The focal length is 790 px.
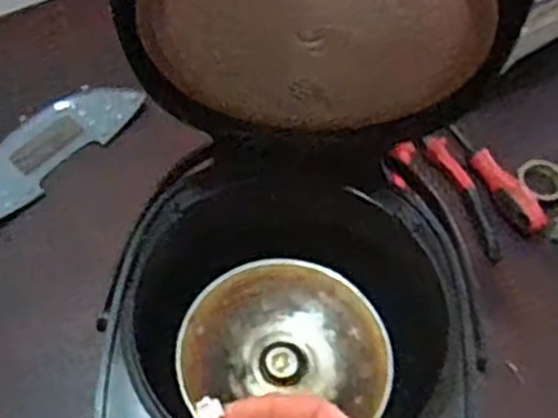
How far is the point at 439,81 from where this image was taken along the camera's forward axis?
567 millimetres

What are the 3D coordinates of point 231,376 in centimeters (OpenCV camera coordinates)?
(-4.0, 13.9, 67.3)

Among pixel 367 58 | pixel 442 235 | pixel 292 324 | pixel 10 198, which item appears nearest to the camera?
pixel 367 58

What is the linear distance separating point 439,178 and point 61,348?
1.348 ft

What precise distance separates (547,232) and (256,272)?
298 mm

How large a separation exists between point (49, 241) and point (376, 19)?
43.6cm

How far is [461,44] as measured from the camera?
53.4 cm

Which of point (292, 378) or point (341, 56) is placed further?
point (292, 378)

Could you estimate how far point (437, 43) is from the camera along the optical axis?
0.536 meters

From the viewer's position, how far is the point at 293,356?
682 millimetres

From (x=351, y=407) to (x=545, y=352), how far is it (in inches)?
7.72

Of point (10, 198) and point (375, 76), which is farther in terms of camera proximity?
point (10, 198)

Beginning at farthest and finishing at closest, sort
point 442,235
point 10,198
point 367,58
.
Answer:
point 10,198, point 442,235, point 367,58

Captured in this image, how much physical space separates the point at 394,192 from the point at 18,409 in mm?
385

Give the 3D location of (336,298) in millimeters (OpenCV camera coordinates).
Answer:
(49, 77, 704)

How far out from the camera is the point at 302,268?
71.3cm

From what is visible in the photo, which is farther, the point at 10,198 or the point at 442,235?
the point at 10,198

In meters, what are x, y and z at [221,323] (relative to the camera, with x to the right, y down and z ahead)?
(-0.050, 0.099, 0.693)

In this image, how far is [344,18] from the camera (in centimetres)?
52.9

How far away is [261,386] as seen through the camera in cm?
67.7

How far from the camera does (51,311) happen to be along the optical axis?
2.496 ft

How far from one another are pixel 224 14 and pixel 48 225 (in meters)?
0.374

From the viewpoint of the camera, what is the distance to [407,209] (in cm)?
63.0
